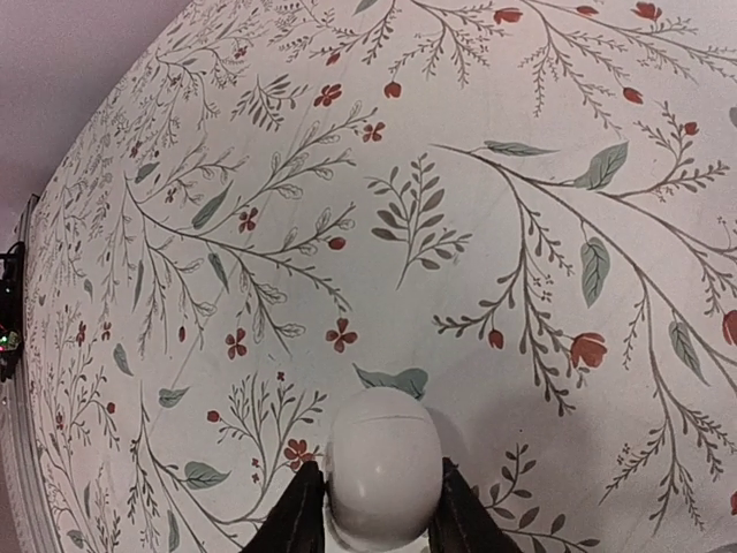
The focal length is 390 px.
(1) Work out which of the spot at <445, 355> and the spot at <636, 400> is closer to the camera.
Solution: The spot at <636, 400>
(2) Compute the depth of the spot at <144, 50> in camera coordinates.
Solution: 448 millimeters
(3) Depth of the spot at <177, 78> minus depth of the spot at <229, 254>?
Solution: 115 millimeters
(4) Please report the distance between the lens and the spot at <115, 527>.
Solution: 172 millimeters
